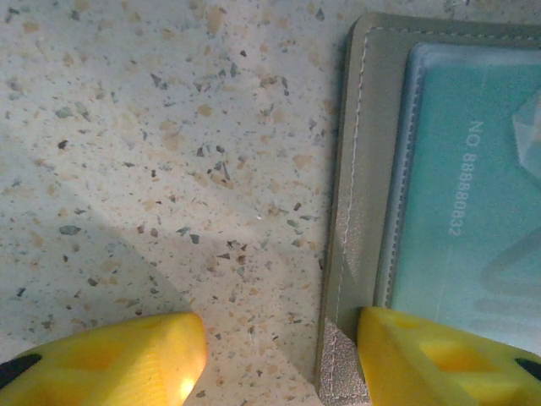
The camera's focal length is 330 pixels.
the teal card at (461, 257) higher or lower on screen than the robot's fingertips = Higher.
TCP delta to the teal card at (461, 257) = Right 5 cm, up 2 cm, forward 1 cm.
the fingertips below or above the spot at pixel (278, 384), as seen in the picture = Above.
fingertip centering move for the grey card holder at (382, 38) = Right 2 cm, up 7 cm.
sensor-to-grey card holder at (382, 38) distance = 8 cm.
